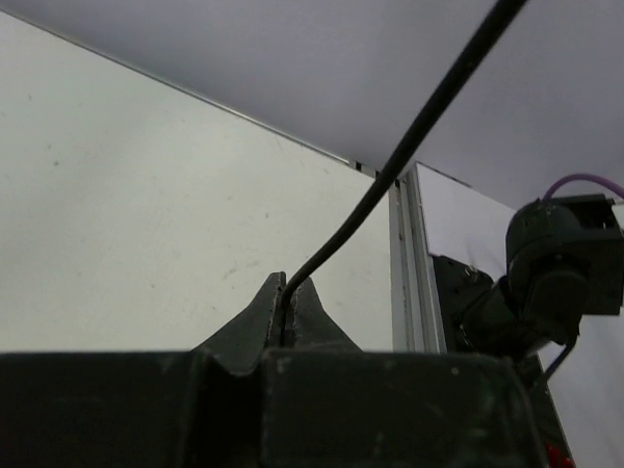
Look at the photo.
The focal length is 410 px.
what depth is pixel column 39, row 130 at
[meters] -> 0.330 meters
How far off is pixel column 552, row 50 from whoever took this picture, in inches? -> 18.7 inches
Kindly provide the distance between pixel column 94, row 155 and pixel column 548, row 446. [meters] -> 0.440 meters
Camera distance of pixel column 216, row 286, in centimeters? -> 29.5 centimeters
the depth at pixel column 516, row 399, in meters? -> 0.032 meters
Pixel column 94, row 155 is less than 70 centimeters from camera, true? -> Yes
